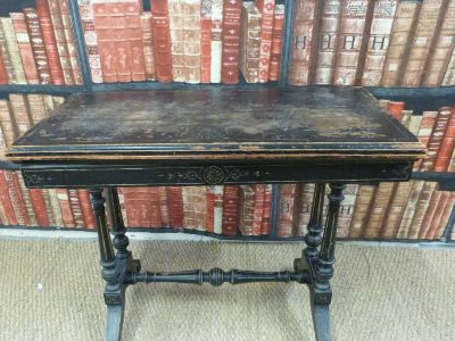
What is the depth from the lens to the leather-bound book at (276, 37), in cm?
137.1
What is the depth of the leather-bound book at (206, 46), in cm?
139.6
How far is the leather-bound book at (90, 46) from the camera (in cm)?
141.4
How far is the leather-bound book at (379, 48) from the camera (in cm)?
135.9
